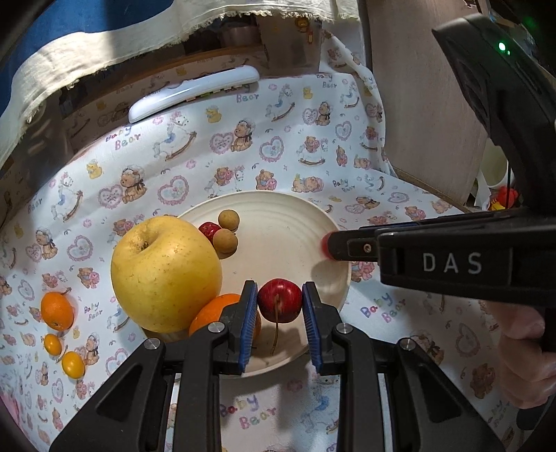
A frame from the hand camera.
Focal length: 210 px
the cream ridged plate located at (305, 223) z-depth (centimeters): 21.8
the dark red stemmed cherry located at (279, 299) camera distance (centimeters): 11.0
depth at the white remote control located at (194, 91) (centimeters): 16.1
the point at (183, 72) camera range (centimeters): 23.3
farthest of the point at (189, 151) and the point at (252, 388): point at (189, 151)
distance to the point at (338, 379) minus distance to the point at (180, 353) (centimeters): 5.2
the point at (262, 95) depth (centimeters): 20.5
